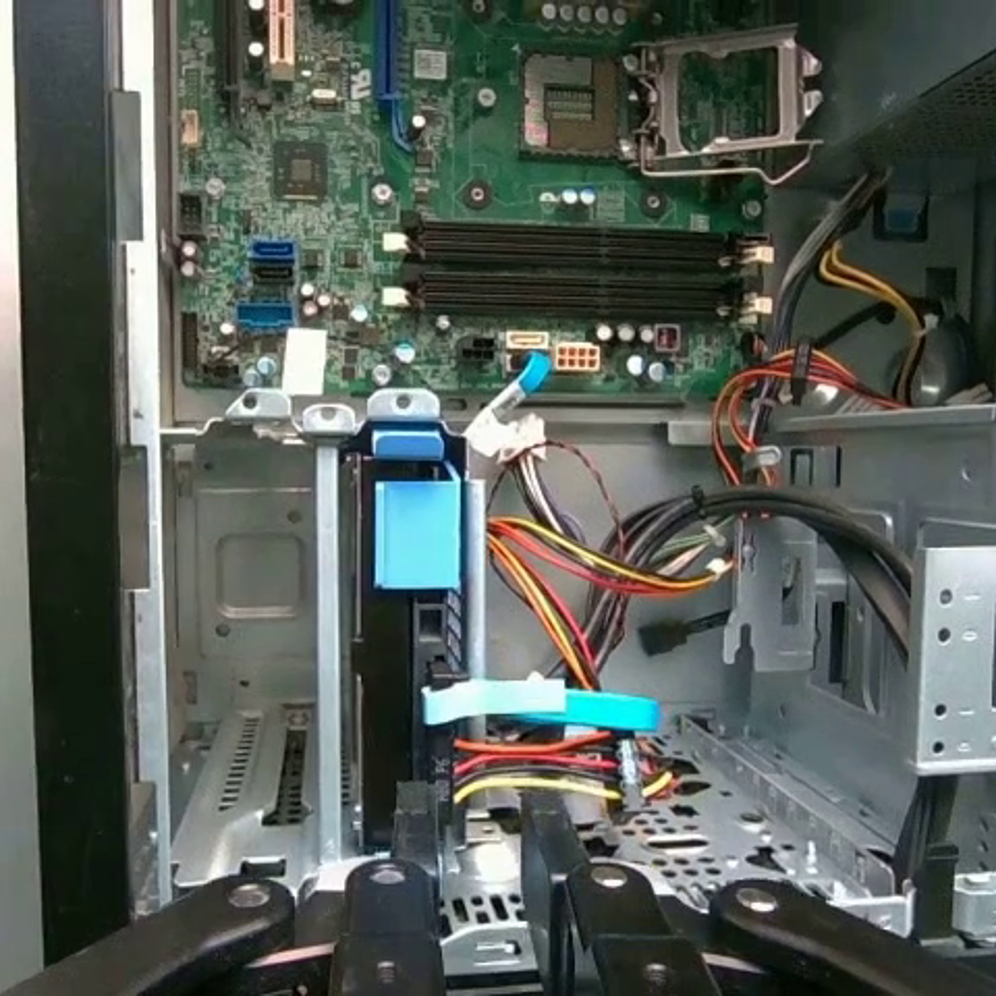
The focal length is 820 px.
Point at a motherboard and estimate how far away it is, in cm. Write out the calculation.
Position in the image: (416, 206)
Endpoints: (177, 200), (764, 200)
Size in the image = 764 - 177 = 587 px
True size ≈ 24.1 cm
Distance from the camera = focal length * true size / size in the image = 820 * 24.1 / 587 = 33.7 cm
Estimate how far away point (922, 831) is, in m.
0.234
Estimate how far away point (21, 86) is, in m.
0.166
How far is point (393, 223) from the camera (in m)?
0.329
